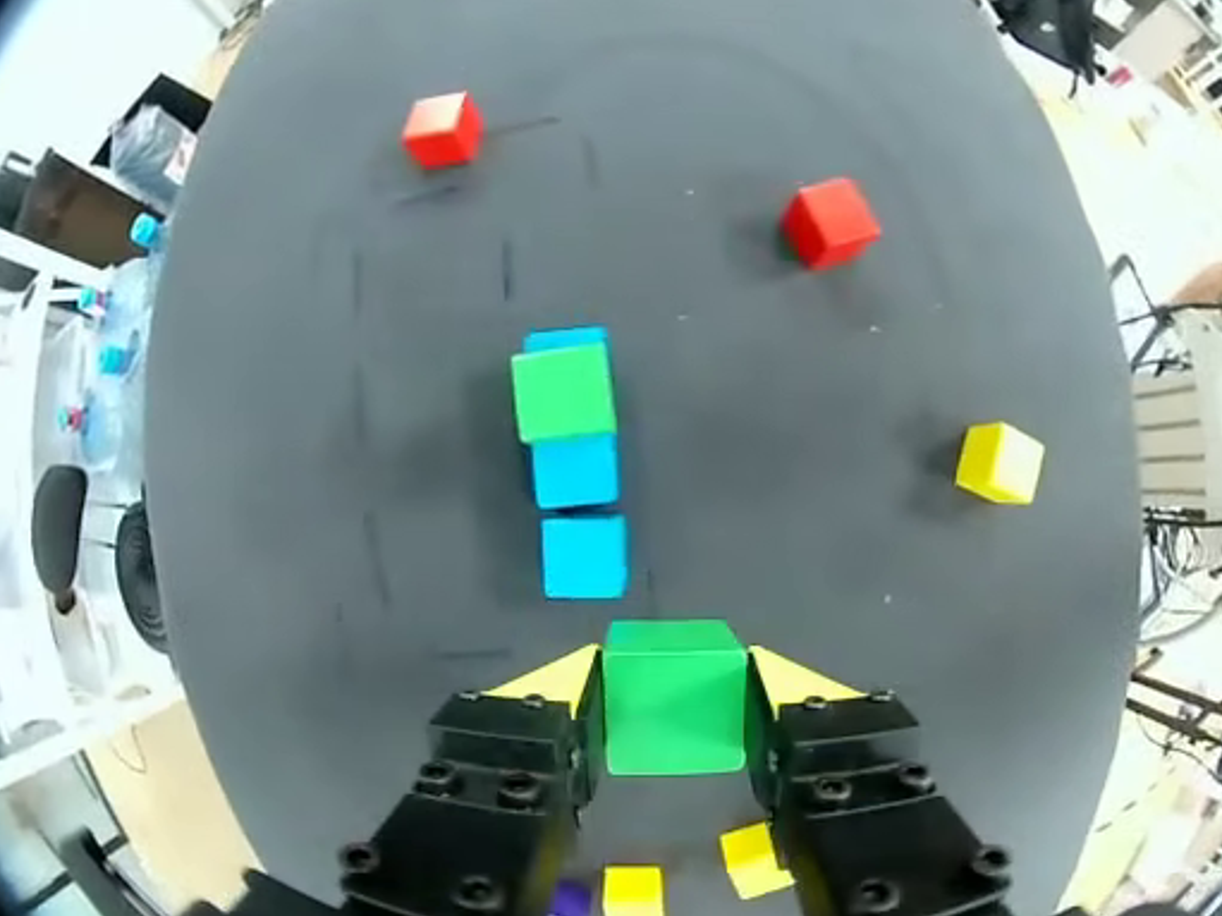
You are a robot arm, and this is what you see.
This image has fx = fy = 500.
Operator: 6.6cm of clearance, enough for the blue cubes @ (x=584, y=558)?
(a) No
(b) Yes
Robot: b
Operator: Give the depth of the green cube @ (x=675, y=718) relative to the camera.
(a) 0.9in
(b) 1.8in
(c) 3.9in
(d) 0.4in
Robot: c
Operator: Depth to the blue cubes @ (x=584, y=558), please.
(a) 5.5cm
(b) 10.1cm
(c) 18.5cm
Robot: c
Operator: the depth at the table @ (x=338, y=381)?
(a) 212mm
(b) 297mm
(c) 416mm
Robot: a
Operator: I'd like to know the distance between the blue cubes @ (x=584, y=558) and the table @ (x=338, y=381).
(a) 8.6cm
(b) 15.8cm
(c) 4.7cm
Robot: b
